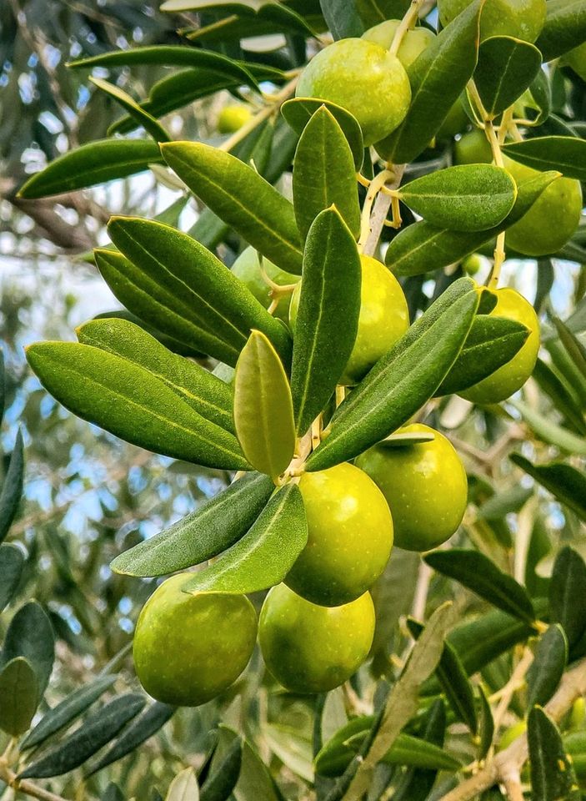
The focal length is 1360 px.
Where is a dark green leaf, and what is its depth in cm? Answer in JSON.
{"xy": [324, 315], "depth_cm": 23.8}
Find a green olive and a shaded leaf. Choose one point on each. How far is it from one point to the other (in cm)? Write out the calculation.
Green olive: pixel (342, 536), depth ≈ 23.6 cm
Shaded leaf: pixel (259, 549), depth ≈ 22.0 cm
Offset across the image ≈ 1.4 cm
Depth offset = 23.6 − 22.0 = 1.6 cm
Total distance = √(offset across the image² + depth offset²) = √(1.4² + 1.6²) = 2.1 cm
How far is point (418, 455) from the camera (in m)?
0.267
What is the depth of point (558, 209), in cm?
31.2
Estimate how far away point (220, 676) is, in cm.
26.1
